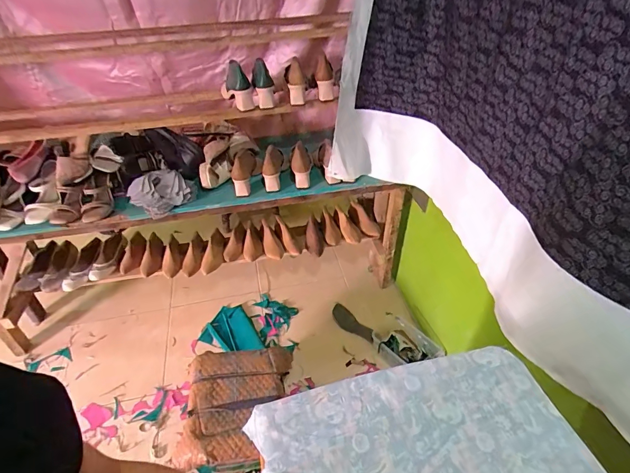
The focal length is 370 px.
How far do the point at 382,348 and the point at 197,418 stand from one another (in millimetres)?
712

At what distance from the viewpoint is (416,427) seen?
1.898 feet

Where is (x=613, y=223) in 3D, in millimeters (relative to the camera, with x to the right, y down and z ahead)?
(451, -20, 562)

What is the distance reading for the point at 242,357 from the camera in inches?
46.92

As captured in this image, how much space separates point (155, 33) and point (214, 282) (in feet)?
3.51

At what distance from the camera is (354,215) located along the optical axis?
67.22 inches

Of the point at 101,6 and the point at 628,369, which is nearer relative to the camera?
the point at 628,369

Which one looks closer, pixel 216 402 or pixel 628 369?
pixel 628 369

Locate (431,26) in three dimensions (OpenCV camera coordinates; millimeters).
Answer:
(349, -630, 1120)

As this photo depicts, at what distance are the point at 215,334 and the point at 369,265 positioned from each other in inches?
31.53

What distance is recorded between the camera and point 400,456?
0.55 m

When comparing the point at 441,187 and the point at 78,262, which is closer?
the point at 441,187

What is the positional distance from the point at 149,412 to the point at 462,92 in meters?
1.47

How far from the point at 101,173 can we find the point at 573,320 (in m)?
1.36

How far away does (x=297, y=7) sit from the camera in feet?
4.61

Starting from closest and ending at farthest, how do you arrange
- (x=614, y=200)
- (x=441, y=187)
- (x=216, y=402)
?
1. (x=614, y=200)
2. (x=216, y=402)
3. (x=441, y=187)

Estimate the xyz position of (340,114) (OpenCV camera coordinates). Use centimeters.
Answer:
(8.5, -40.4, 123.4)

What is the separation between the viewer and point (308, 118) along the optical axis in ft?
5.17

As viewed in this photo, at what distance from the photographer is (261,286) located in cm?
173.8

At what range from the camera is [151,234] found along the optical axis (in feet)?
5.42

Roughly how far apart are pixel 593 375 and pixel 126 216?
1266 mm

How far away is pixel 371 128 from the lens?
1.27 m

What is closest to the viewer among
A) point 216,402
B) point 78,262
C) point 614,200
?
point 614,200
